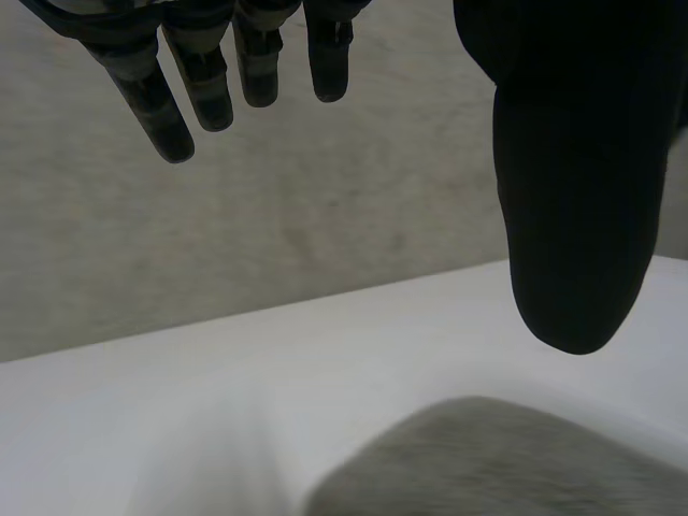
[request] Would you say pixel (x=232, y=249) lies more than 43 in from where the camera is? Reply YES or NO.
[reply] NO
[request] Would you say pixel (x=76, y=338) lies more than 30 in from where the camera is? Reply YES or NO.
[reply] NO
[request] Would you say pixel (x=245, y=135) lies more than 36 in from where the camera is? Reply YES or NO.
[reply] NO
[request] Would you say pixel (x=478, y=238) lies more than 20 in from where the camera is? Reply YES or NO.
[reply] YES
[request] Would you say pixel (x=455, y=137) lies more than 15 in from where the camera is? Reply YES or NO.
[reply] YES
